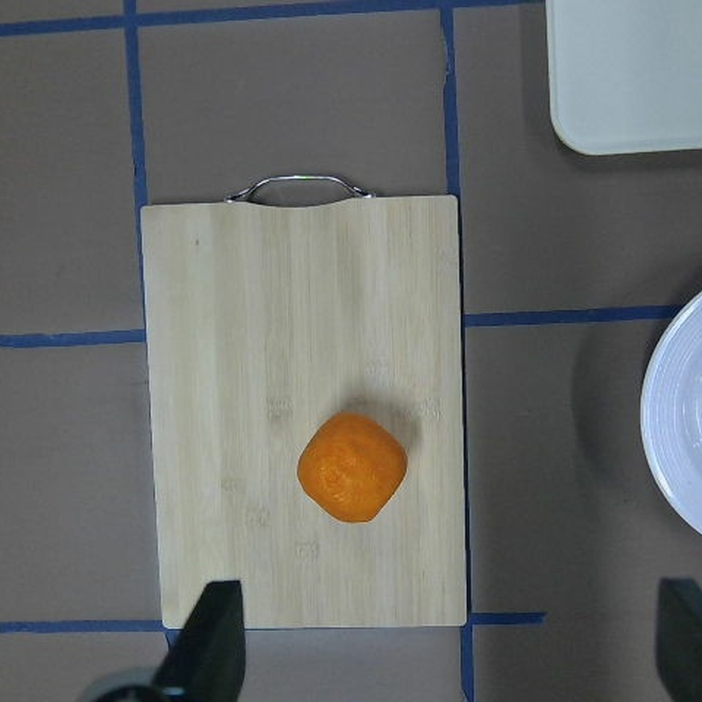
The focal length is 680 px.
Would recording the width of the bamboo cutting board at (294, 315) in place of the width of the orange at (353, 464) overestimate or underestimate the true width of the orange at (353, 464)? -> overestimate
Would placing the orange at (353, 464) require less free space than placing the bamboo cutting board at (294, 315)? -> yes
